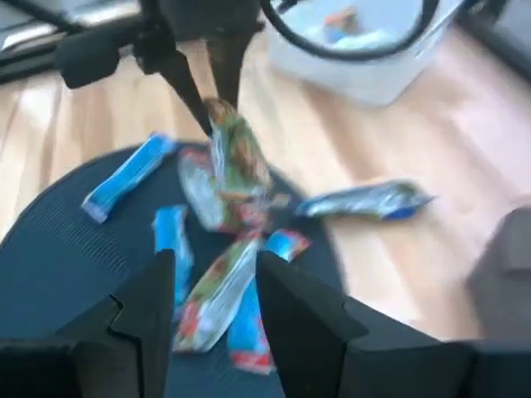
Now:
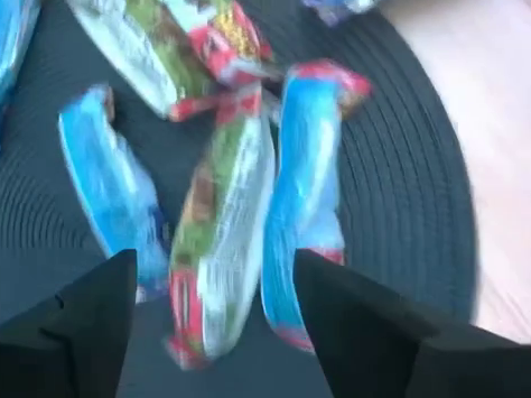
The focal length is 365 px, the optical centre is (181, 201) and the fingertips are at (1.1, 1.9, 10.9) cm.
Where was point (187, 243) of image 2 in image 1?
[201, 290]
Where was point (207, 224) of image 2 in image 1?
[215, 282]
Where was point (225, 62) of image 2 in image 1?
[248, 216]
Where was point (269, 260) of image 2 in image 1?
[239, 318]
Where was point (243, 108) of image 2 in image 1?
[249, 237]
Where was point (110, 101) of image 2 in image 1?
[185, 214]
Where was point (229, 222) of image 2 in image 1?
[226, 287]
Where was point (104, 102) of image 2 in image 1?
[183, 213]
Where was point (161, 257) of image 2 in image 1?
[184, 294]
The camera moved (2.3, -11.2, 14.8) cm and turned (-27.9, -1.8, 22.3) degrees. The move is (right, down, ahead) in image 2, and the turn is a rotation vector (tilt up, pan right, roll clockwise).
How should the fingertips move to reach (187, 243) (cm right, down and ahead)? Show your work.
Match in image 1: (201, 290)
Lens distortion: small
Without the rotation = (201, 290) rotated by (27.9, 1.8, -22.3) degrees = (210, 96)
Parallax in y = 96 - 243 = -147 px
Pixels from centre = 96 - 201 = -105 px
Depth = (focal length * move down - pixels from centre * move ahead) / parallax = (365 * (-11.2) - (-105) * 14.8) / (-147) = (-4088 - (-1554)) / (-147) = -2534 / (-147) = 17.2 cm
Right of the camera = (x - centre x) * depth / focal length = (187 - 181) * 17.2 / 365 = 0.3 cm
Down from the camera = (y - centre y) * depth / focal length = (243 - 201) * 17.2 / 365 = 2.0 cm
Offset = (right, down, depth) - fingertips = (0.3, 2.0, 17.2) - (1.1, 1.9, 10.9) = (-0.8, 0.1, 6.3) cm
If I closed now, would that point be between the fingertips? no
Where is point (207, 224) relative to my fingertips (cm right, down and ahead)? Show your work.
Match in image 1: (215, 282)
Lens distortion: small
Without the rotation = (215, 282) rotated by (27.9, 1.8, -22.3) degrees = (221, 83)
Parallax in y = 83 - 224 = -141 px
Pixels from centre = 83 - 201 = -118 px
Depth = (focal length * move down - pixels from centre * move ahead) / parallax = (365 * (-11.2) - (-118) * 14.8) / (-141) = (-4088 - (-1746.4)) / (-141) = -2341.6 / (-141) = 16.6 cm
Right of the camera = (x - centre x) * depth / focal length = (207 - 181) * 16.6 / 365 = 1.2 cm
Down from the camera = (y - centre y) * depth / focal length = (224 - 201) * 16.6 / 365 = 1.0 cm
Offset = (right, down, depth) - fingertips = (1.2, 1.0, 16.6) - (1.1, 1.9, 10.9) = (0.1, -0.9, 5.7) cm
If I closed now, would that point be between the fingertips? no
